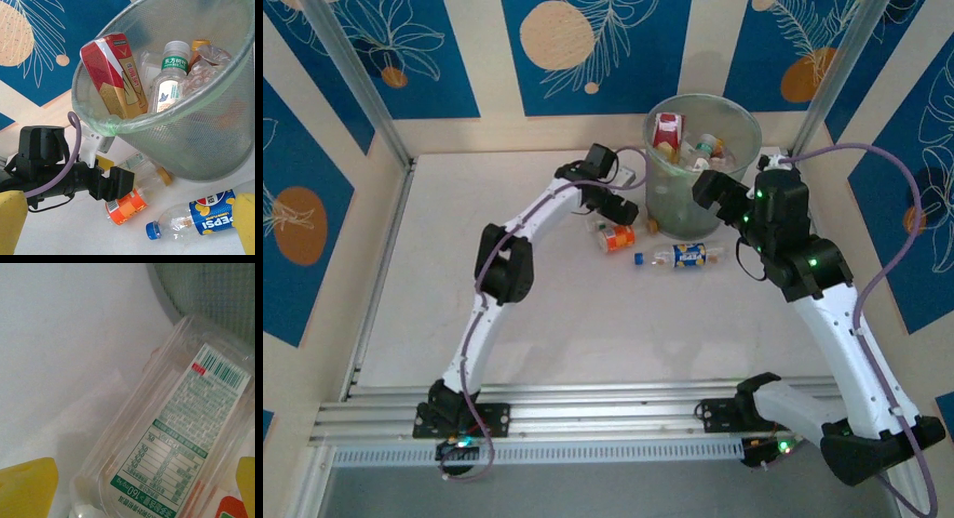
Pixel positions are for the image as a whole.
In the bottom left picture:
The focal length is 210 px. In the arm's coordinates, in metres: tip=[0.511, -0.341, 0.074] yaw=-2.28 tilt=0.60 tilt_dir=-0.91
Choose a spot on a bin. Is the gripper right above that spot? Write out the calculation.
Bin: pixel (239, 311)
Going straight down, the gripper lands at: (147, 467)
Offset right in the picture: about 0.042 m
Offset up in the picture: about 0.070 m
Picture right, in the arm's axes = (cos(yaw), sin(yaw)) = (cos(-2.28), sin(-2.28)) = (-0.651, -0.759)
Picture up, in the arm's axes = (-sin(yaw), cos(yaw)) = (0.759, -0.651)
Move = offset right * picture right + offset up * picture up = 0.042 * (-0.651, -0.759) + 0.070 * (0.759, -0.651) = (0.026, -0.077) m
New position = tip + move = (0.511, -0.341) + (0.026, -0.077) = (0.537, -0.418) m
Length of the move = sqrt(0.026^2 + (-0.077)^2) = 0.081 m
Lined up (within 0.02 m)? 0.081 >= 0.02, so no
